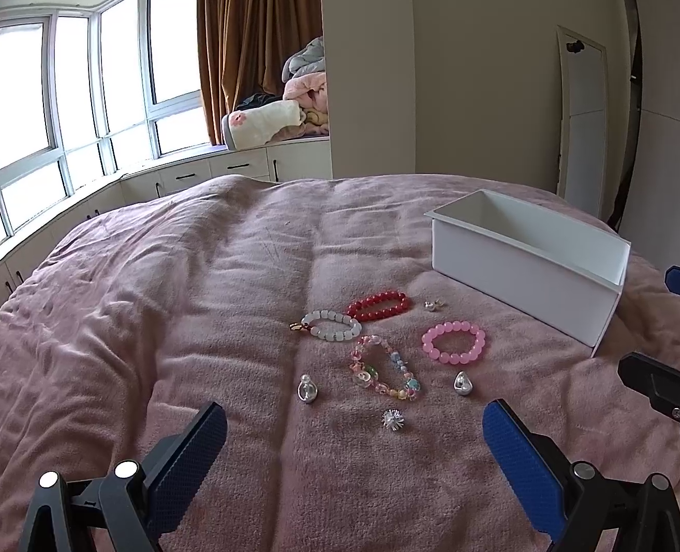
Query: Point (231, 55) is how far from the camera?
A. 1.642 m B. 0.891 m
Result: A
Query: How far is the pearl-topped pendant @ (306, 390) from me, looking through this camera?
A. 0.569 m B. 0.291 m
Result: B
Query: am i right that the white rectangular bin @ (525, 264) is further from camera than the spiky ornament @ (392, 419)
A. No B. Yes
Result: B
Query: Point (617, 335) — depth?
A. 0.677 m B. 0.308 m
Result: B
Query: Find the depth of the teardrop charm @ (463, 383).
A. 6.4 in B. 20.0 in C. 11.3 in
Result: C
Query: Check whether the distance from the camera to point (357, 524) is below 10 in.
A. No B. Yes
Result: B
